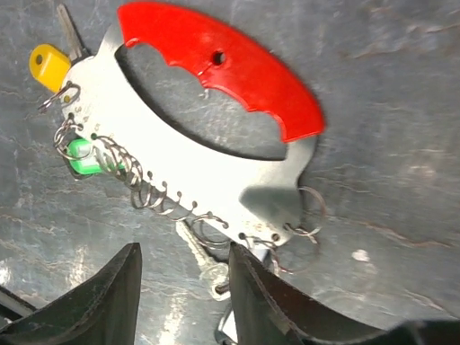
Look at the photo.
the key at column 214, row 269 less than 20 cm from the end effector fingertips
Answer: yes
What's the depth of the yellow tag in this frame (centimeters)?
Answer: 22.7
What lateral correction lines the TCP up with the yellow tag (centimeters)? Use signs: + is left.
Answer: 7.9
